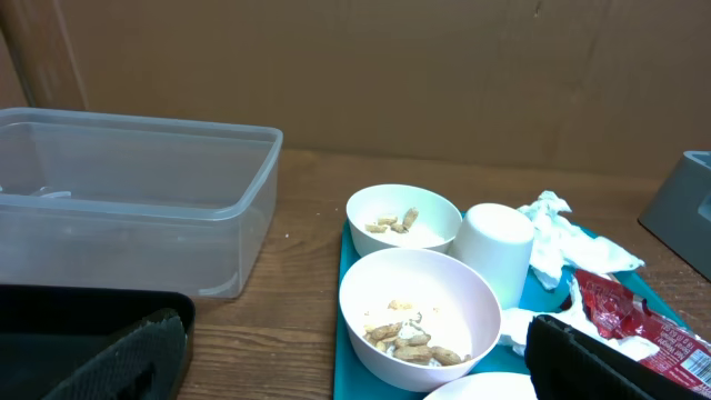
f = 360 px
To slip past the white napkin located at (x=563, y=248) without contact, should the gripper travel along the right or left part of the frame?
left

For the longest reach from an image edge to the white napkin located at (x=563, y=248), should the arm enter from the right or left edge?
left

